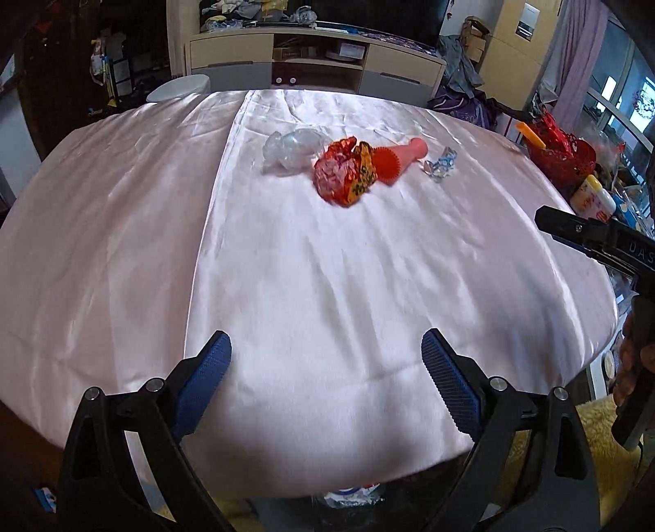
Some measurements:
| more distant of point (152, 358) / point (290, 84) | point (290, 84) |
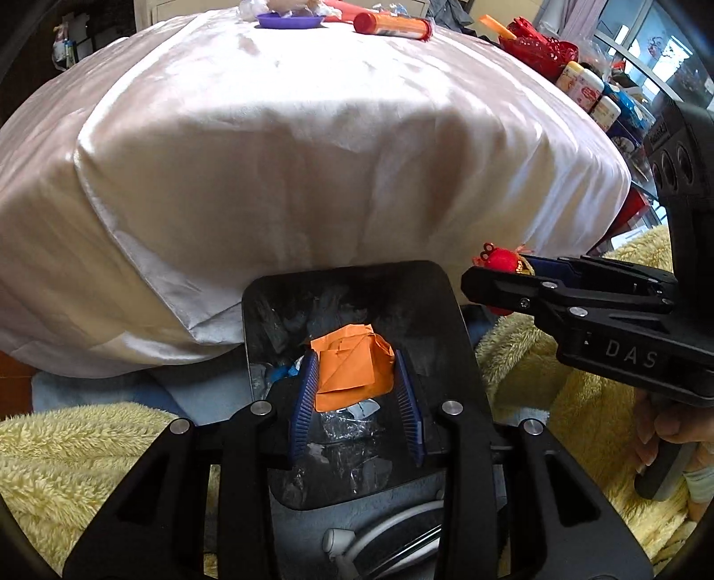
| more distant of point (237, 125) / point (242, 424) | point (237, 125) |
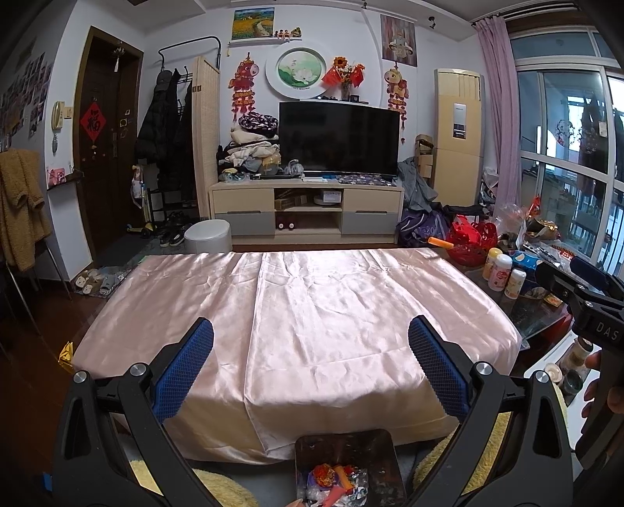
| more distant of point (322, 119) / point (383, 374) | point (322, 119) |
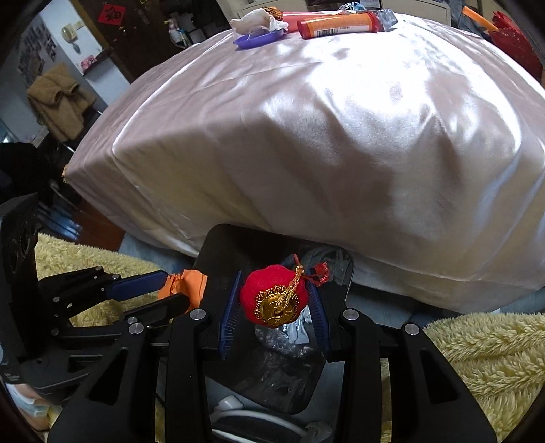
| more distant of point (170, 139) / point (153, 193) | point (153, 193) |
